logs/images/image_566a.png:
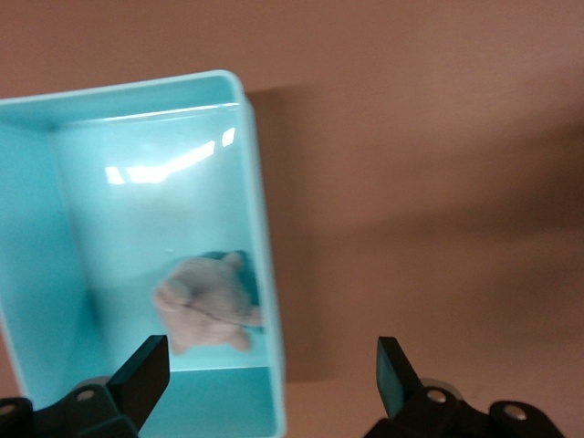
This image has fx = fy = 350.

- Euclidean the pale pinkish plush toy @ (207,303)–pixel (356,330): 7 inches
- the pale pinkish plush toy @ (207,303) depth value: 13 inches
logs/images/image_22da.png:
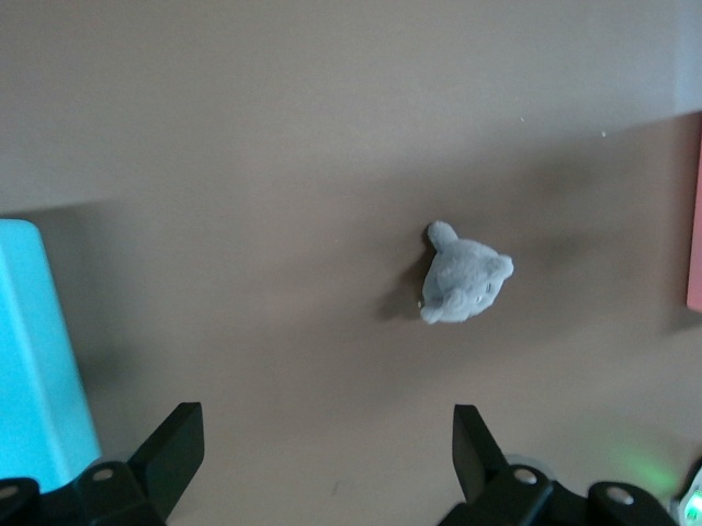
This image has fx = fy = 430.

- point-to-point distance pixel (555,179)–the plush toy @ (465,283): 9 inches
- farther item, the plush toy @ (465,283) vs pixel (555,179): Pixel (555,179)
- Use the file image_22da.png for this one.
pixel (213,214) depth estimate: 16 inches
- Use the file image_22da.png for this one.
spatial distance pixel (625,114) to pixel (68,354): 27 inches
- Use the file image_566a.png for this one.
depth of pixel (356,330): 16 inches
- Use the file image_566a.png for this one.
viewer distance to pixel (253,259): 15 inches
